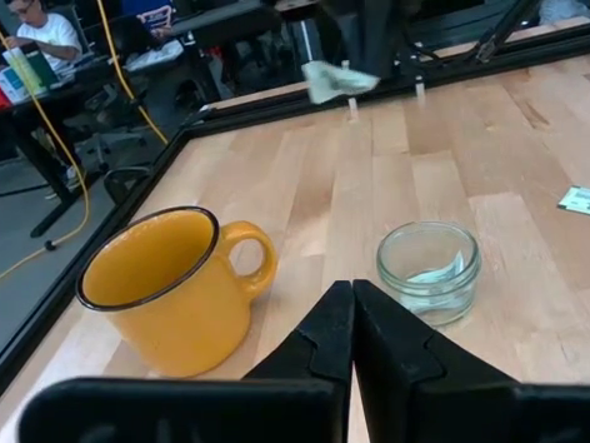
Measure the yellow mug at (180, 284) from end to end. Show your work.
Physical size: about 12.0 cm
Edge pixels: (128, 340), (239, 222)
Size in pixels = sqrt((239 - 128)^2 + (340 - 222)^2) = 162 px
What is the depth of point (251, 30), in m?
0.995
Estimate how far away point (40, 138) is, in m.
2.963
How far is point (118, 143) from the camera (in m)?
3.477
